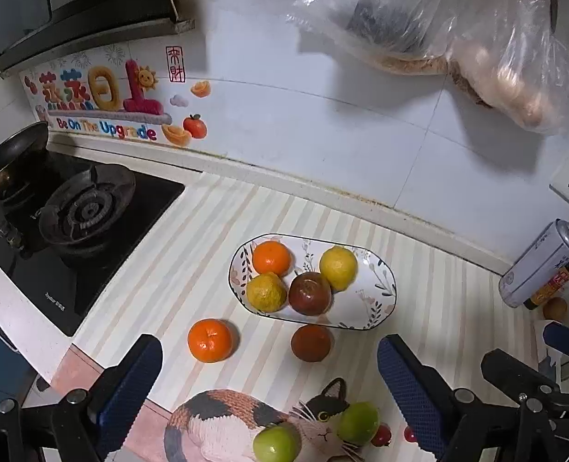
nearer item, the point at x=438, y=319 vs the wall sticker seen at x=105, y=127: The point at x=438, y=319.
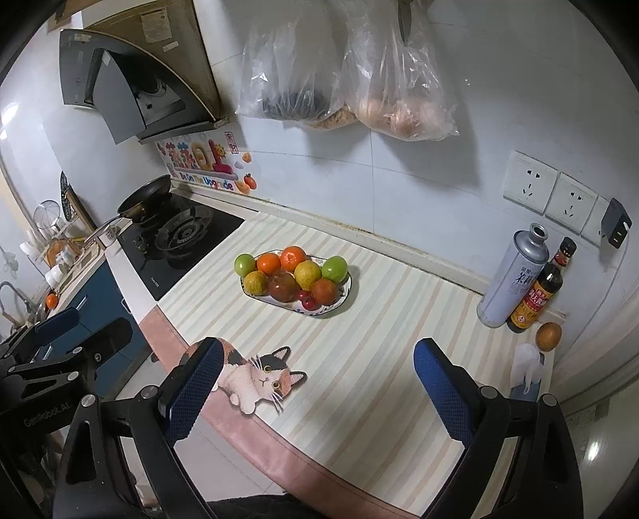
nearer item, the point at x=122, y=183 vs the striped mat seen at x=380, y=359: The striped mat seen at x=380, y=359.
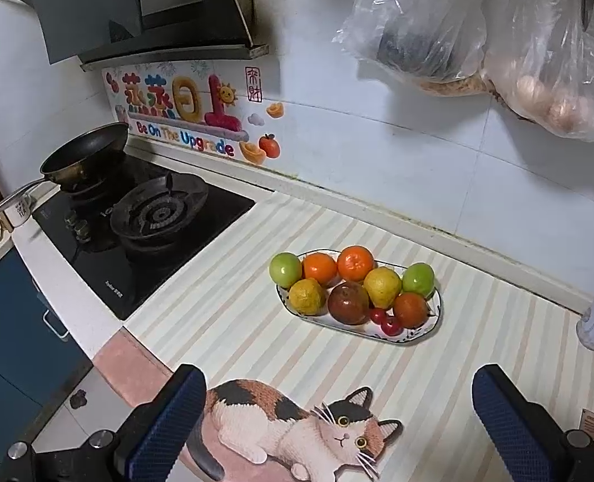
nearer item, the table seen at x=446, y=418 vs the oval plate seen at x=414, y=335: The table.
